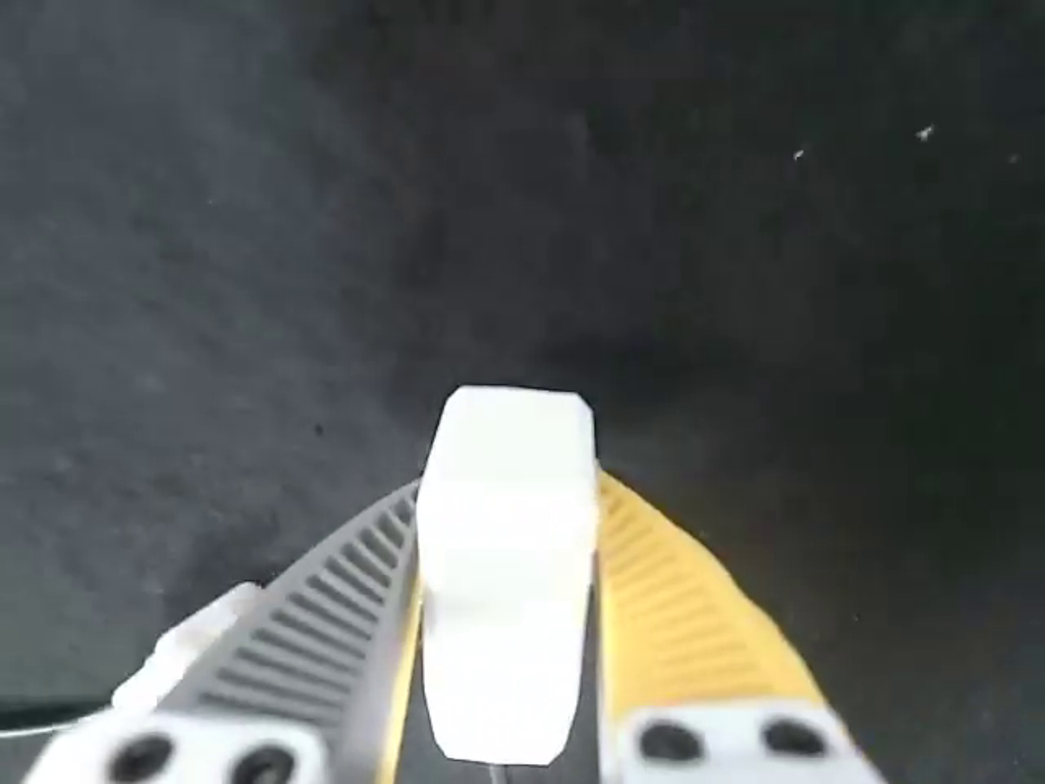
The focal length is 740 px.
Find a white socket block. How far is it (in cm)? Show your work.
Pixel: (510, 482)
Opposite edges: (422, 575), (590, 575)
Size in pixels = 590 − 422 = 168 px
Real size ≈ 2.4 cm
Distance from the camera = focal length × real size / size in pixels = 740 × 2.4 / 168 = 10.6 cm
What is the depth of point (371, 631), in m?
0.091
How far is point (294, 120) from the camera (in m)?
0.116
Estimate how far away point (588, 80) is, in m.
0.113
